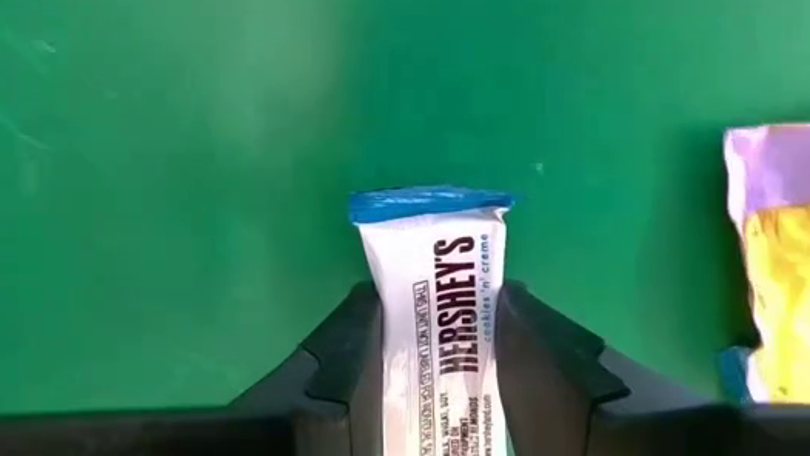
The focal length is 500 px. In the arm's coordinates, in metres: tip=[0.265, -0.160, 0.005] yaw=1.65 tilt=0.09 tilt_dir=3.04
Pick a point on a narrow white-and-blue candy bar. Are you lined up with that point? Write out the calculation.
Narrow white-and-blue candy bar: at (433, 325)
Going straight down, the gripper lands at: (443, 302)
Gap right in the picture ≈ -0.003 m
Gap up in the picture ≈ 0.000 m
Picture right, in the arm's axes = (cos(yaw), sin(yaw)) = (cos(1.65), sin(1.65)) = (-0.079, 0.997)
Picture up, in the arm's axes = (-sin(yaw), cos(yaw)) = (-0.997, -0.079)
Move = gap right × picture right + gap up × picture up = -0.003 × (-0.079, 0.997) + 0.000 × (-0.997, -0.079) = (0.000, -0.003) m
Target = tip + move = (0.265, -0.160) + (0.000, -0.003) = (0.265, -0.163) m
Distance to move = √(0.000² + (-0.003)²) = 0.003 m
Lined up (within 0.02 m)? 0.003 < 0.02, so yes
